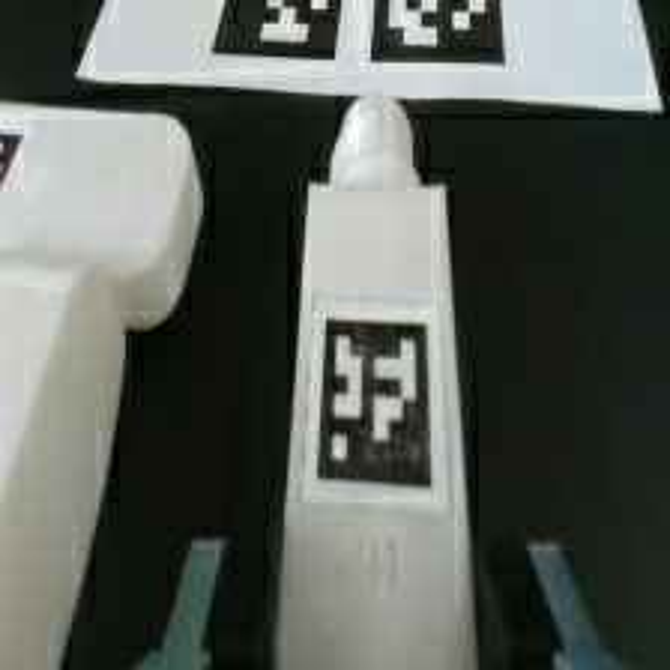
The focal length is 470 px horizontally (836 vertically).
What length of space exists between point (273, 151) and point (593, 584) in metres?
0.116

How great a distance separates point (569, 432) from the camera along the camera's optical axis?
0.391 ft

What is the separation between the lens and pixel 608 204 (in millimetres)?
144

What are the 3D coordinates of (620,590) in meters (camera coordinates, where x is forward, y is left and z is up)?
(0.105, -0.063, -0.033)

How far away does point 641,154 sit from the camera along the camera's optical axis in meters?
0.150

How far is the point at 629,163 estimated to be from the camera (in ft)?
0.489

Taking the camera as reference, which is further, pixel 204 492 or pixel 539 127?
pixel 539 127

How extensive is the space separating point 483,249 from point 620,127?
57mm

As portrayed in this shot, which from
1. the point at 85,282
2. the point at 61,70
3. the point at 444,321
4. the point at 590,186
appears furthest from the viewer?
the point at 61,70

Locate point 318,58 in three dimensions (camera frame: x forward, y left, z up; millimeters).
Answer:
(176, 8, 57)

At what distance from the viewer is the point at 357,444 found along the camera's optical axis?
7.8 centimetres

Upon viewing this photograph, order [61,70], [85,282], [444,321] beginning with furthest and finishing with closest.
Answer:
[61,70] > [85,282] > [444,321]

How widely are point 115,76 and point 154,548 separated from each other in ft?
0.368

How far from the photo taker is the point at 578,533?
0.362ft

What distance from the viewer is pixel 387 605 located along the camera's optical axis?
0.233ft

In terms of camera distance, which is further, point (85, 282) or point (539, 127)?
point (539, 127)

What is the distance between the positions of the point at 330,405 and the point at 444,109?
0.103 meters

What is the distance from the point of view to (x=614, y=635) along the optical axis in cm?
10.2

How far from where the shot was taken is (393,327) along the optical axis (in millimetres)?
85

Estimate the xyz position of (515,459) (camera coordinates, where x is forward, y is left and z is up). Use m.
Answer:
(0.117, -0.044, -0.018)

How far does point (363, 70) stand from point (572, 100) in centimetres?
7.2

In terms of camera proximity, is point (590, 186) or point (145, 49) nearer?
point (590, 186)

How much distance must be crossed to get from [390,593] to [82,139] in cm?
11.5
